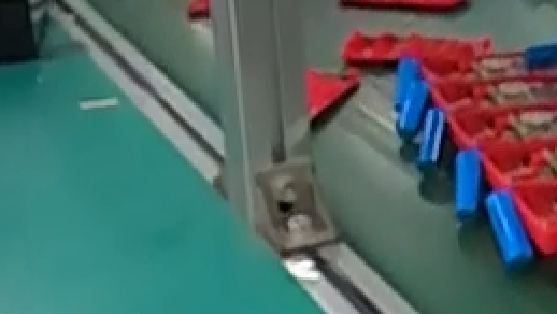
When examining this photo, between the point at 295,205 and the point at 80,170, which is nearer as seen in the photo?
the point at 295,205

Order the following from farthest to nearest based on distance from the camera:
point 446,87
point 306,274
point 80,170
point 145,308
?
point 80,170 > point 446,87 > point 145,308 > point 306,274

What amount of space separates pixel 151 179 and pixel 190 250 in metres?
0.167

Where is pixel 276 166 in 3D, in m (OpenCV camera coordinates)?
(-0.001, 0.005, 0.680)

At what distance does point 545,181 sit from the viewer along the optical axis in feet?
2.222

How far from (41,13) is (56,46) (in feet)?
0.197

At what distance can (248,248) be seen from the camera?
0.674 m

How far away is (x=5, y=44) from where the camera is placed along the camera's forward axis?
1.111m

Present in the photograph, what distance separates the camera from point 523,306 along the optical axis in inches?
25.00

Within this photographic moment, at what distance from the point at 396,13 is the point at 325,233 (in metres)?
0.462

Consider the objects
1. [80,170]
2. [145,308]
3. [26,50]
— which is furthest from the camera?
[26,50]

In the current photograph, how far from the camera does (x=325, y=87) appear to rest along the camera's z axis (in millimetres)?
868

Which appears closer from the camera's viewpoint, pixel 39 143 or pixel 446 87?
pixel 446 87

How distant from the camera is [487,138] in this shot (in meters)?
0.739

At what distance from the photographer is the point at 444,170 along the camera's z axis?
72.8 centimetres

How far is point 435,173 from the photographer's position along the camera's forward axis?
2.415 feet

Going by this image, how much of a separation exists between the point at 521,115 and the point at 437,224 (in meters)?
0.119

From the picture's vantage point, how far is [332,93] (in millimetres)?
872

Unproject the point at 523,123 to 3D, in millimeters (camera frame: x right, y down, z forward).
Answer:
(152, -21, 761)

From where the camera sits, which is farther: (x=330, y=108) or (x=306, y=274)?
(x=330, y=108)

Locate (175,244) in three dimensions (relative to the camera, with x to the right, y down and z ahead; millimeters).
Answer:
(-58, 49, 707)

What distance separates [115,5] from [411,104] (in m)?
0.505

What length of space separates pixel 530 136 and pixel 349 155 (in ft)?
0.387
